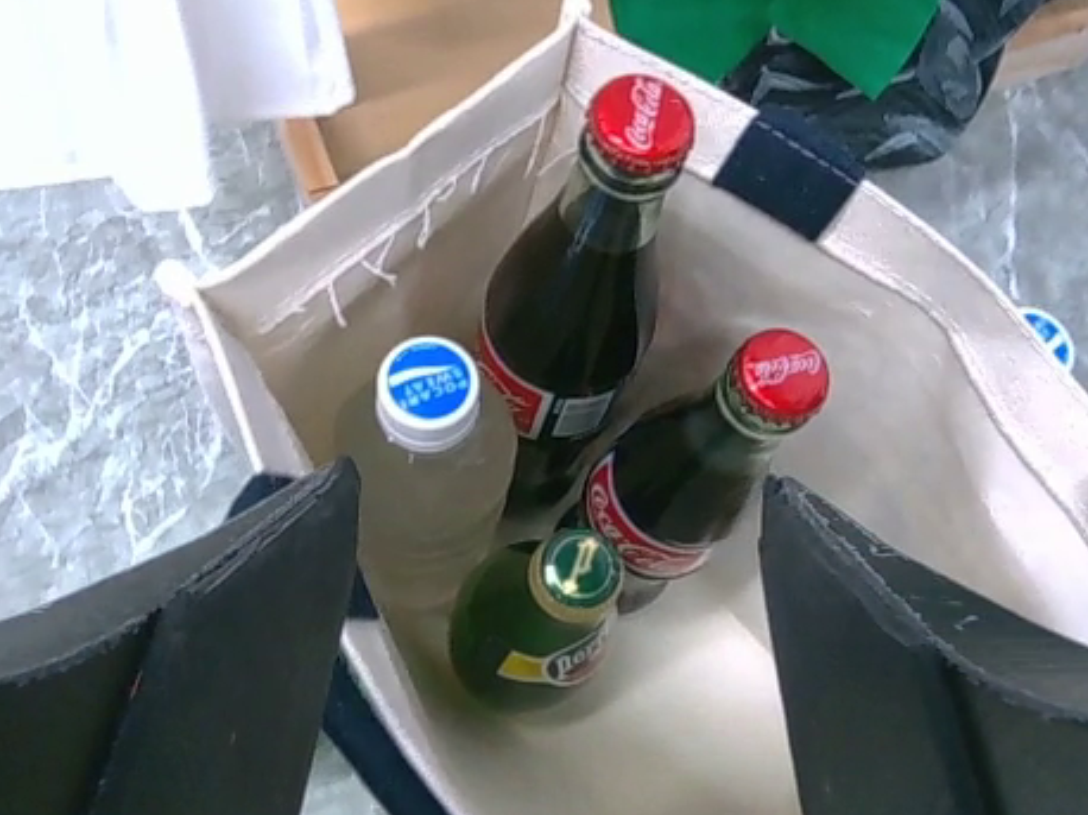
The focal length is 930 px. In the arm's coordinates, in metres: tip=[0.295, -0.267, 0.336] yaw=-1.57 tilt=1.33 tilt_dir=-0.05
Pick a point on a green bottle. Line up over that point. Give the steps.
Green bottle: pixel (533, 611)
Going straight down, the gripper lands at: (440, 701)
Offset right in the image: about 0.022 m
Offset up in the image: about 0.016 m
Image right, in the arm's axes = (cos(yaw), sin(yaw)) = (cos(-1.57), sin(-1.57)) = (0.001, -1.000)
Image up, in the arm's axes = (-sin(yaw), cos(yaw)) = (1.000, 0.001)
Move = offset right * image right + offset up * image up = 0.022 * (0.001, -1.000) + 0.016 * (1.000, 0.001) = (0.016, -0.022) m
New position = tip + move = (0.295, -0.267) + (0.016, -0.022) = (0.311, -0.289) m
Distance to move = sqrt(0.016^2 + (-0.022)^2) = 0.027 m
Lined up before the move (within 0.02 m)? 0.027 >= 0.02, so no
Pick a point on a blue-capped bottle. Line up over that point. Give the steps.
Blue-capped bottle: pixel (433, 445)
Going straight down, the gripper lands at: (440, 701)
Offset right in the image: about -0.017 m
Offset up in the image: about 0.056 m
Image right, in the arm's axes = (cos(yaw), sin(yaw)) = (cos(-1.57), sin(-1.57)) = (0.001, -1.000)
Image up, in the arm's axes = (-sin(yaw), cos(yaw)) = (1.000, 0.001)
Move = offset right * image right + offset up * image up = -0.017 * (0.001, -1.000) + 0.056 * (1.000, 0.001) = (0.056, 0.017) m
New position = tip + move = (0.295, -0.267) + (0.056, 0.017) = (0.351, -0.250) m
Distance to move = sqrt(0.056^2 + 0.017^2) = 0.059 m
Lined up before the move (within 0.02 m)? 0.059 >= 0.02, so no
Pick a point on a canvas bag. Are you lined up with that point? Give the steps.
Canvas bag: pixel (637, 809)
Going straight down, the gripper lands at: (440, 701)
Offset right in the image: about 0.096 m
Offset up in the image: about -0.041 m
Image right, in the arm's axes = (cos(yaw), sin(yaw)) = (cos(-1.57), sin(-1.57)) = (0.001, -1.000)
Image up, in the arm's axes = (-sin(yaw), cos(yaw)) = (1.000, 0.001)
Move = offset right * image right + offset up * image up = 0.096 * (0.001, -1.000) + (-0.041) * (1.000, 0.001) = (-0.041, -0.096) m
New position = tip + move = (0.295, -0.267) + (-0.041, -0.096) = (0.254, -0.363) m
Distance to move = sqrt((-0.041)^2 + (-0.096)^2) = 0.104 m
Lined up (within 0.02 m)? 0.104 >= 0.02, so no
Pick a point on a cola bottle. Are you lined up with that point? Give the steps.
Cola bottle: pixel (568, 310)
Going straight down, the gripper lands at: (440, 701)
Offset right in the image: about 0.021 m
Offset up in the image: about 0.098 m
Image right, in the arm's axes = (cos(yaw), sin(yaw)) = (cos(-1.57), sin(-1.57)) = (0.001, -1.000)
Image up, in the arm's axes = (-sin(yaw), cos(yaw)) = (1.000, 0.001)
Move = offset right * image right + offset up * image up = 0.021 * (0.001, -1.000) + 0.098 * (1.000, 0.001) = (0.098, -0.021) m
New position = tip + move = (0.295, -0.267) + (0.098, -0.021) = (0.393, -0.288) m
Distance to move = sqrt(0.098^2 + (-0.021)^2) = 0.100 m
Lined up (within 0.02 m)? 0.100 >= 0.02, so no
